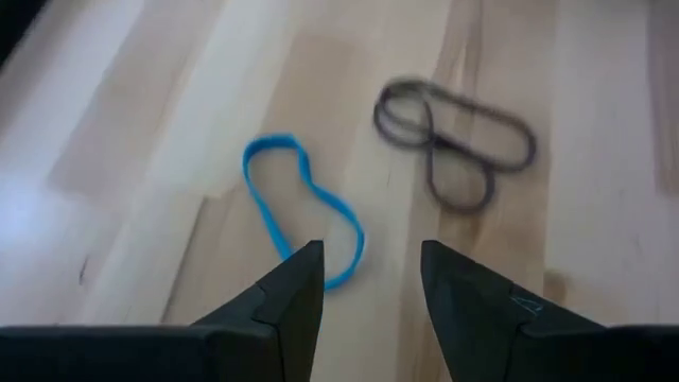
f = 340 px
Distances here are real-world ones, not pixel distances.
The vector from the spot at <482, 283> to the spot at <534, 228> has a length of 8 centimetres.
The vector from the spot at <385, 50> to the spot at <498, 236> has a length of 10 centimetres.
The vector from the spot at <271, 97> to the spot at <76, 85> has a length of 10 centimetres.
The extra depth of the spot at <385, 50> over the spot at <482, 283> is 10 centimetres.
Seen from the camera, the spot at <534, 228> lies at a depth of 14 centimetres.
